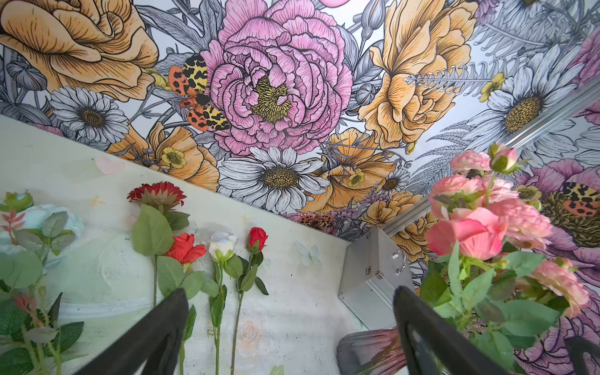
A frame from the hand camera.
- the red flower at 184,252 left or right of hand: left
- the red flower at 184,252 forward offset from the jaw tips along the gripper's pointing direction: 24 centimetres
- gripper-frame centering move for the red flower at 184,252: left by 21 centimetres / down by 21 centimetres
